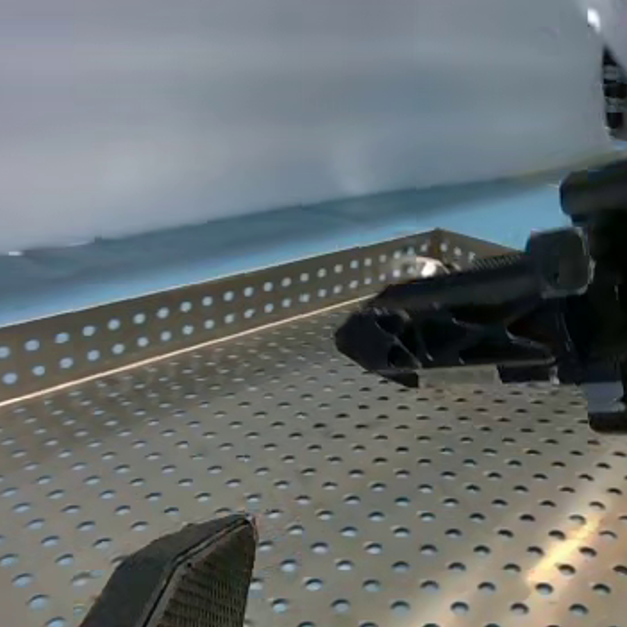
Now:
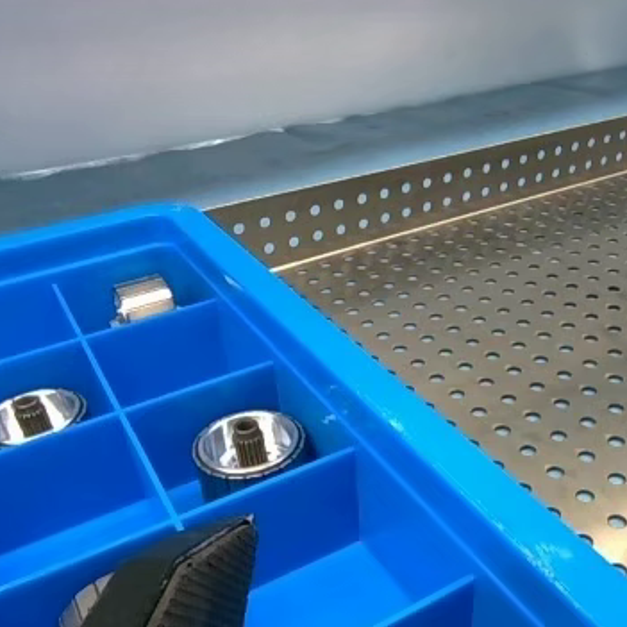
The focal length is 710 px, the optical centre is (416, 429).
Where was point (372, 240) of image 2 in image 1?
[83, 377]
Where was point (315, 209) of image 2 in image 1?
[12, 349]
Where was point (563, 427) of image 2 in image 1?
hidden
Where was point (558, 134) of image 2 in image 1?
[291, 265]
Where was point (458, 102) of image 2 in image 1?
[216, 226]
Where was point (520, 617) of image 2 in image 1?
out of view
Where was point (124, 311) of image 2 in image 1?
out of view
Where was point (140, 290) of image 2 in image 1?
out of view
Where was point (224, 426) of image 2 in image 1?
out of view
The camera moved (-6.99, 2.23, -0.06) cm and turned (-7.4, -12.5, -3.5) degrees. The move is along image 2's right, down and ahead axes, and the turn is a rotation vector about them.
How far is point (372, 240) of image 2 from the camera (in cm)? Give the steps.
Match in image 1: (83, 377)
Lens distortion: small
Without the rotation = (83, 377) rotated by (7.4, 12.5, 3.5) degrees = (259, 276)
Parallax in x = 259 - 372 = -113 px
Pixels from centre = 259 - 416 = -157 px
Depth = (focal length · move right - pixels from centre · move ahead) / parallax = (710 · (-6.99) - (-157) · (-0.06)) / (-113) = (-4962.9 - 9.42) / (-113) = -4972.32 / (-113) = 44.0 cm
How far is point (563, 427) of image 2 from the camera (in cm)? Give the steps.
Match in image 1: hidden, so can't triangulate
Depth by eye ≈ 27.4 cm
